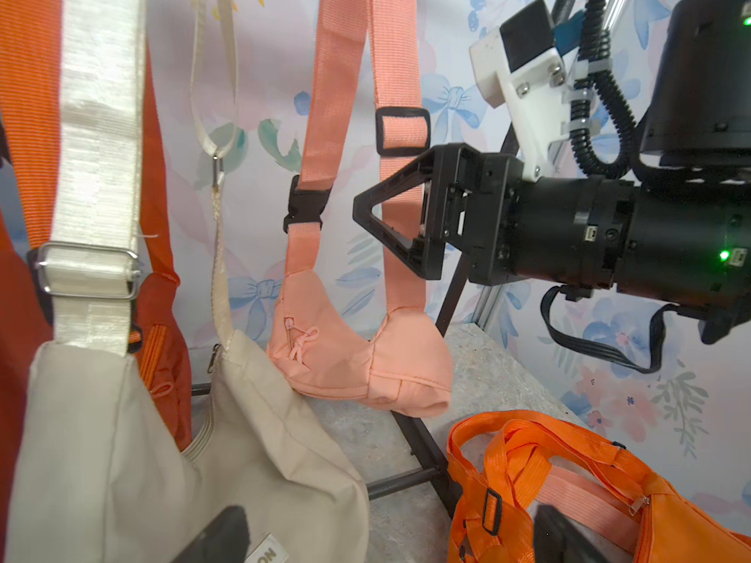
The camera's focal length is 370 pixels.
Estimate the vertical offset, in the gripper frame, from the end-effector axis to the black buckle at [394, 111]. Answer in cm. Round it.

9 cm up

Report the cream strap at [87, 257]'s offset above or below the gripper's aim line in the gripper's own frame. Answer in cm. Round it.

3 cm up

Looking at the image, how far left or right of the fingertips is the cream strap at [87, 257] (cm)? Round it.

14 cm to the left

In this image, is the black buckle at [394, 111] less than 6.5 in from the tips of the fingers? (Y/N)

N

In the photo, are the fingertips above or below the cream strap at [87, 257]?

below

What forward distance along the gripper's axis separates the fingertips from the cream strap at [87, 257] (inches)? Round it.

around 4 in

